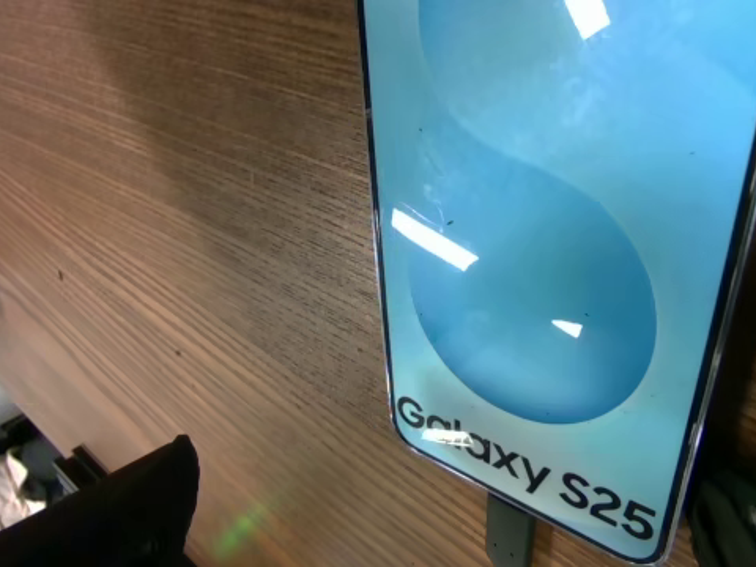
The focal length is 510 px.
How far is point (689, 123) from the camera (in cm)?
6.4
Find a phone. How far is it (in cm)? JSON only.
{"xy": [577, 117], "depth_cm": 7.1}
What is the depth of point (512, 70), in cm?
7.4
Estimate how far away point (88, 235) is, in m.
0.222
